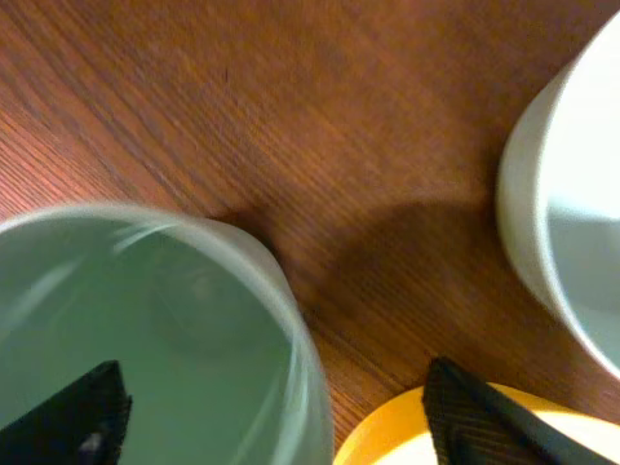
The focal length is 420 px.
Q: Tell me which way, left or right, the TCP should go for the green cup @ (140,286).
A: Left.
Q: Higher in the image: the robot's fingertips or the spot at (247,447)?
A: The robot's fingertips.
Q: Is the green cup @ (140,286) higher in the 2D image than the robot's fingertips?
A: Yes.
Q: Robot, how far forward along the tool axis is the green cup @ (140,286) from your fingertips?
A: About 5.3 centimeters.
